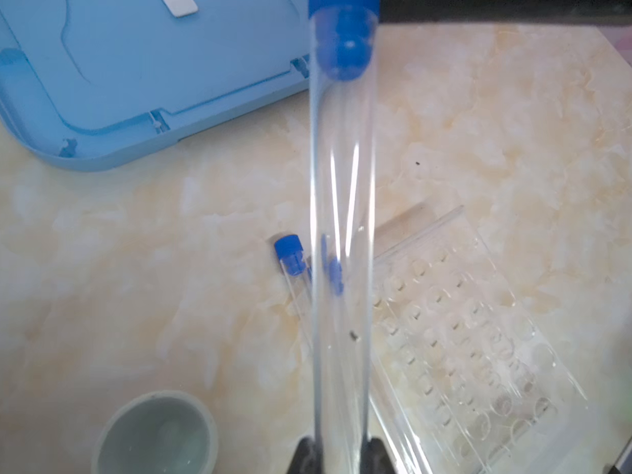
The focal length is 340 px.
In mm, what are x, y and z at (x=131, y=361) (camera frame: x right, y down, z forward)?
(-93, 60, 177)

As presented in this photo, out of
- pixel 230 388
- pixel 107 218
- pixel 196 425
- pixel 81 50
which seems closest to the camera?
pixel 196 425

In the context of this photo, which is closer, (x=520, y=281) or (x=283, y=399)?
(x=283, y=399)

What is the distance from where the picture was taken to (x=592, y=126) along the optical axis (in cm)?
30.5

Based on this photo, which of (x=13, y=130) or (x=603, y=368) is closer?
(x=13, y=130)

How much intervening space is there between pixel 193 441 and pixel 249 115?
0.185m

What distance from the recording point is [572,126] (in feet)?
0.986

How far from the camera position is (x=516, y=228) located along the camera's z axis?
249mm

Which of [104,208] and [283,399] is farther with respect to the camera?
[104,208]

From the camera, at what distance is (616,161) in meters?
0.296

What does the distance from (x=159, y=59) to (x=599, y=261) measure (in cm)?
34.7

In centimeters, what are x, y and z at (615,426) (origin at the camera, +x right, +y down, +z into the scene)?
(20.0, 11.8, 20.7)

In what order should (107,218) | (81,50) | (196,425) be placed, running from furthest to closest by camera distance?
(81,50), (107,218), (196,425)

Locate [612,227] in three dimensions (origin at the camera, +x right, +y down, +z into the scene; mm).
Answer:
(245, -7, 268)

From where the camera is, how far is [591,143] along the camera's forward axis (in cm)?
29.7

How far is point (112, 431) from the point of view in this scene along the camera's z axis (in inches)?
5.31

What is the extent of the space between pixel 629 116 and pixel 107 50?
0.445m

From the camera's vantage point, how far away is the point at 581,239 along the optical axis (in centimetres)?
25.7

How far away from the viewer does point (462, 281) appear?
225 millimetres

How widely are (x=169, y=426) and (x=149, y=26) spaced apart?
0.235 meters

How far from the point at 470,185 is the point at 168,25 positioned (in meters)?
0.237

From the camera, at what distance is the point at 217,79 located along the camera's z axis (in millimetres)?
241

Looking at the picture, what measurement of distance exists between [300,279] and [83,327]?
0.113 meters
